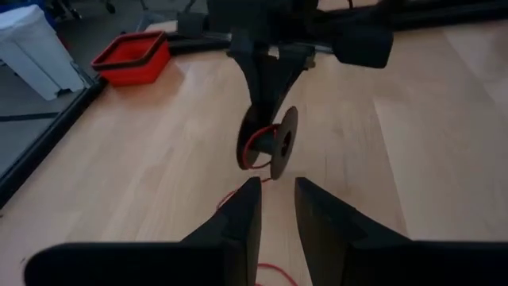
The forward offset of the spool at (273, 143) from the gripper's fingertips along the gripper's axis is 11.4 centimeters.
